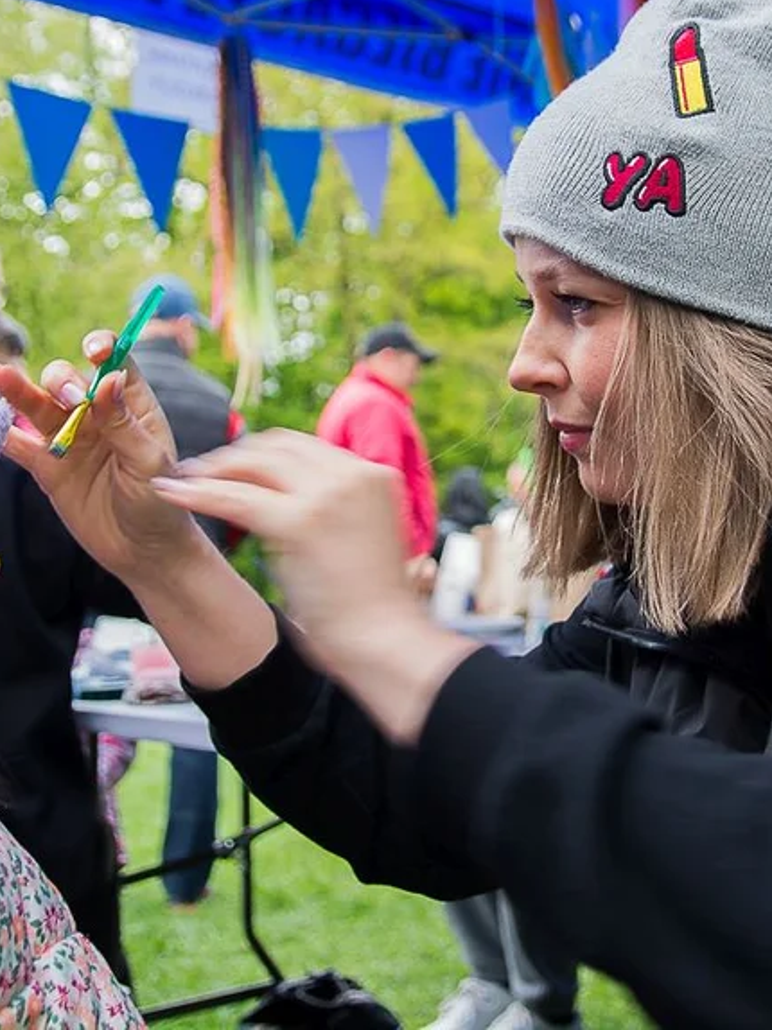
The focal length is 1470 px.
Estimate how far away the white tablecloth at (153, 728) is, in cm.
292.2
